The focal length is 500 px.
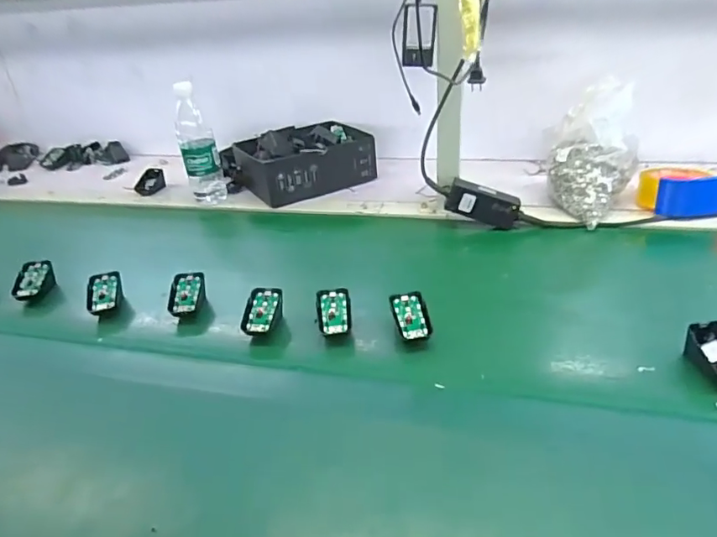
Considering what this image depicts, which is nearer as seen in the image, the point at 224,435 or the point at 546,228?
the point at 224,435

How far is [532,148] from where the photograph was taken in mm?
1111

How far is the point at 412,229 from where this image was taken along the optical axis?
0.94 meters

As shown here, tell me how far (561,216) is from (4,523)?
0.82m

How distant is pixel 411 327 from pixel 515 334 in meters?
0.13

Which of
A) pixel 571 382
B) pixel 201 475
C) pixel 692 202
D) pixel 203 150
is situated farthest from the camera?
pixel 203 150

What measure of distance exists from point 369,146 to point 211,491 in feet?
2.38

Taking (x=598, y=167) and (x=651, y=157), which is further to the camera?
(x=651, y=157)

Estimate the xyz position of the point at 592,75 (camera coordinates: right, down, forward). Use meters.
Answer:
(0.470, -0.389, 1.008)

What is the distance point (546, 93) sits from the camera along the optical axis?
106.3 cm

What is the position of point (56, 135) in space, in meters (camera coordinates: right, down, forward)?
(-0.830, -0.366, 1.378)

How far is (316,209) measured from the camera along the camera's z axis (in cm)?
95.2

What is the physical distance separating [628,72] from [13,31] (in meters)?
1.45

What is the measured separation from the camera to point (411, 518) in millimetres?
435

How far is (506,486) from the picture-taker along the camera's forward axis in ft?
1.48

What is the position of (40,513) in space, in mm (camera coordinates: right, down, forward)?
(-290, 223, 457)

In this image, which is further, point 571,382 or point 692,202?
point 692,202

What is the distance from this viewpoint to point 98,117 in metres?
1.39

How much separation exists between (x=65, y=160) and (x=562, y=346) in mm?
1286

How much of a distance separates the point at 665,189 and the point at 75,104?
4.652 feet

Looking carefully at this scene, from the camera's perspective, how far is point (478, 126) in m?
1.13

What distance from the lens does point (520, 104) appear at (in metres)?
1.09

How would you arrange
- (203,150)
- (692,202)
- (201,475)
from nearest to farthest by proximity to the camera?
(201,475)
(692,202)
(203,150)
